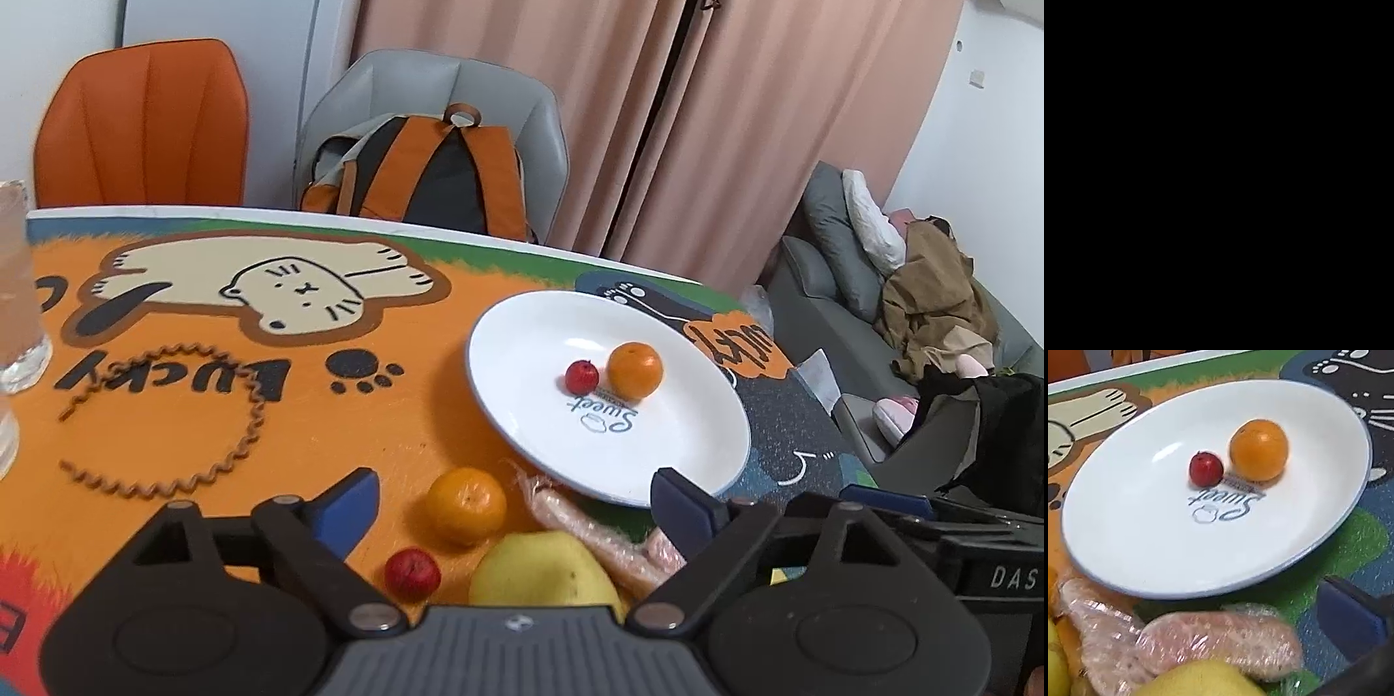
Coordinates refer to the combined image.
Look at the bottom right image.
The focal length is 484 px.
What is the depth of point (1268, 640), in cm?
21.1
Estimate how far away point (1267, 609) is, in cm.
22.8
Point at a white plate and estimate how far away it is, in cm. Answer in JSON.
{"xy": [1141, 540], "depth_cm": 32.0}
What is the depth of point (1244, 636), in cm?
21.5
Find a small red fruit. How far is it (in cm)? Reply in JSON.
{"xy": [1205, 467], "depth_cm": 33.8}
